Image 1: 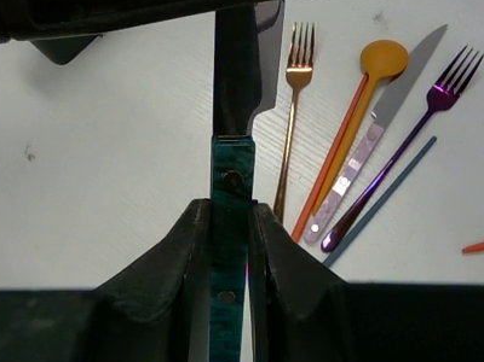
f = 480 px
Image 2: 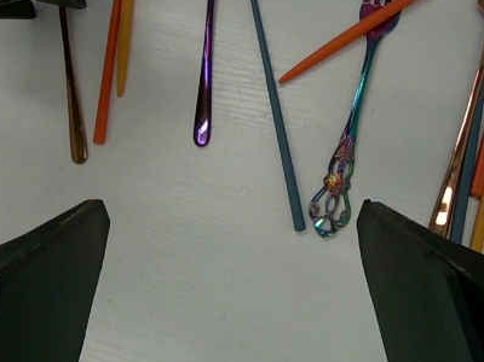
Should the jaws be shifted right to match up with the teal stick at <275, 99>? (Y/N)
Y

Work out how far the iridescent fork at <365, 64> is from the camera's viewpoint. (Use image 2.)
0.307 metres from the camera.

